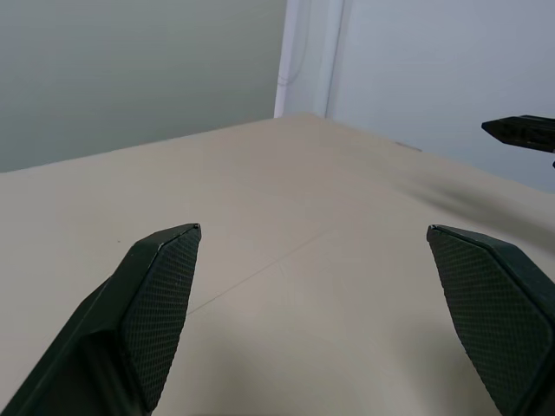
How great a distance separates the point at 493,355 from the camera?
70 millimetres

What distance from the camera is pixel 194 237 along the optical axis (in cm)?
9.8

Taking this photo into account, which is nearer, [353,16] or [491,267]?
[491,267]

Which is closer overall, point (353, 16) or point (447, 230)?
point (447, 230)

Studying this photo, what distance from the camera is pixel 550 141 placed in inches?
14.14

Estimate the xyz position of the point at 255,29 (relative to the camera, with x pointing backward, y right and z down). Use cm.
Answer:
(-94.8, -6.2, -50.1)

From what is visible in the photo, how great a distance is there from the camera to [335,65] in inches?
40.23

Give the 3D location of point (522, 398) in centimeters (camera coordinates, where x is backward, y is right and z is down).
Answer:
(-6.2, 4.5, 3.5)

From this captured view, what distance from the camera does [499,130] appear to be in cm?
40.0

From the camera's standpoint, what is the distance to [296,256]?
1.244 feet

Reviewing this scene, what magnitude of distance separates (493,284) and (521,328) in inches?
0.40

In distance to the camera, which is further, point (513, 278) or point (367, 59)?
point (367, 59)

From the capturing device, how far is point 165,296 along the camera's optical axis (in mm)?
74

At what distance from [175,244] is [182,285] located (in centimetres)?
1.2

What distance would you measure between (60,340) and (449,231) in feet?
0.298

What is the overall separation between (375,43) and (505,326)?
1.004m

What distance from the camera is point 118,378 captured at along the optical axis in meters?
0.060

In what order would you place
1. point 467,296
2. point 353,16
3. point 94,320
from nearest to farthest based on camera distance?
point 94,320 → point 467,296 → point 353,16

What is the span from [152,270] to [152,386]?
23 millimetres

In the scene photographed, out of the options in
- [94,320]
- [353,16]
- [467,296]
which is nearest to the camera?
[94,320]

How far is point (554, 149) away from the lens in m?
0.358

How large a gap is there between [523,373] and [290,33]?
1114 millimetres

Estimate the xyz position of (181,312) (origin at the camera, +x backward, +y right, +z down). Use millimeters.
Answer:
(-86, -24, 26)
